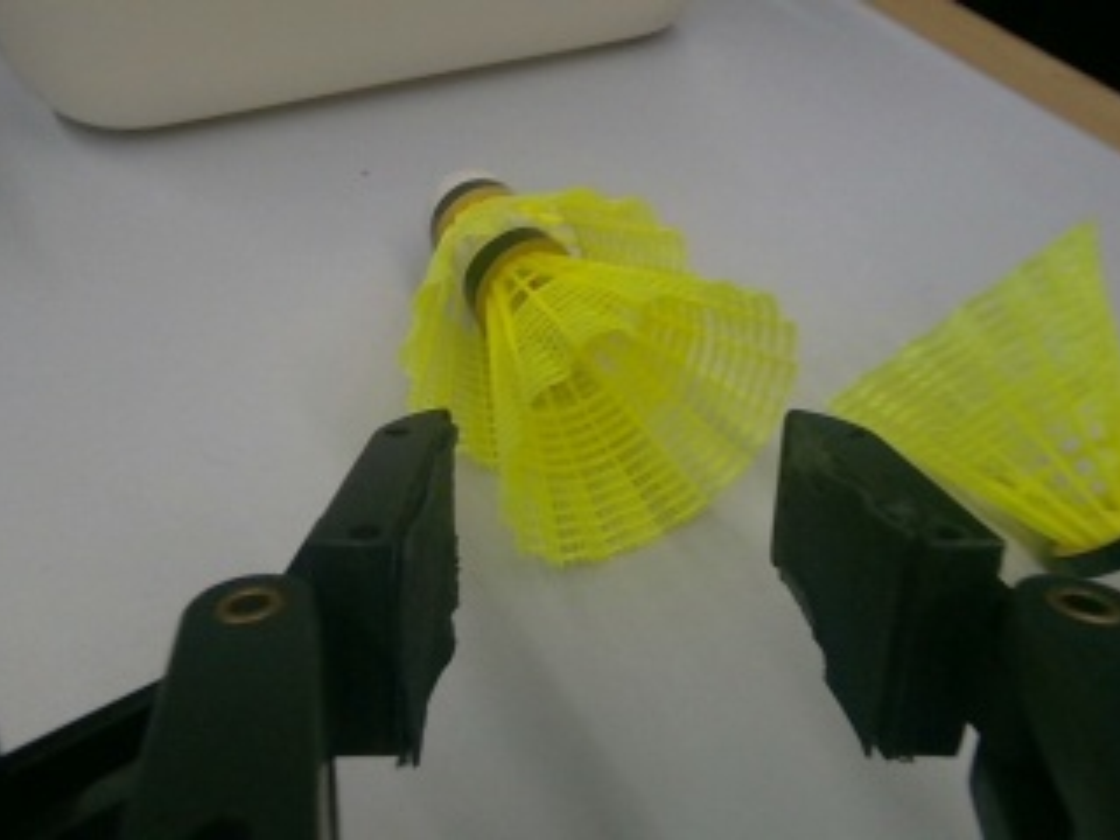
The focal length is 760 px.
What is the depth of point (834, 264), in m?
0.231
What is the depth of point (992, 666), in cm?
7.1
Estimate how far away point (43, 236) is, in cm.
20.3
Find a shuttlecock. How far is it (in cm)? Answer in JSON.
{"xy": [607, 362], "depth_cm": 17.6}
